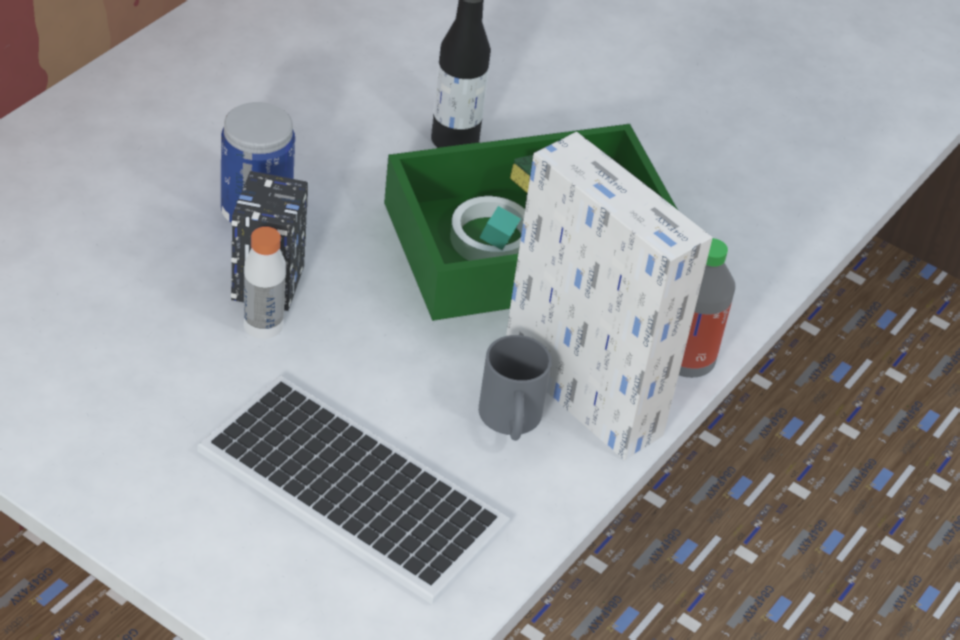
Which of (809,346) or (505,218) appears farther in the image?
(809,346)

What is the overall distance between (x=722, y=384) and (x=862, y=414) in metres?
1.095

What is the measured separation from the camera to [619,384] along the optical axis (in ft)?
6.564

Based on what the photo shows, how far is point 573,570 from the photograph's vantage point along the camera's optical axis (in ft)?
9.499

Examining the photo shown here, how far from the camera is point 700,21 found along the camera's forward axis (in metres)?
2.623

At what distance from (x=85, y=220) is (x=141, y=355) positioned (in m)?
0.224

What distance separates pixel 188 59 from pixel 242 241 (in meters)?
0.448

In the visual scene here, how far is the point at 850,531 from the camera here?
118.15 inches

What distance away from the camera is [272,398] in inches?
80.51

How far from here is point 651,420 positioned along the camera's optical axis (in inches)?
80.27

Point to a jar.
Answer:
(254, 148)

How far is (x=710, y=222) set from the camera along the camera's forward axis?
2.336m

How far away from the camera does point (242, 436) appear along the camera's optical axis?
2.004 meters

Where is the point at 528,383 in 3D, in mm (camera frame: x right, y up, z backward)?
(50, -65, -2010)

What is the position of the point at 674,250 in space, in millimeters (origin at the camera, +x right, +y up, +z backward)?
(185, 66, -1861)

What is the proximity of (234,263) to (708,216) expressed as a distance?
58.6cm

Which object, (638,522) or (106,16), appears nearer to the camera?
(106,16)
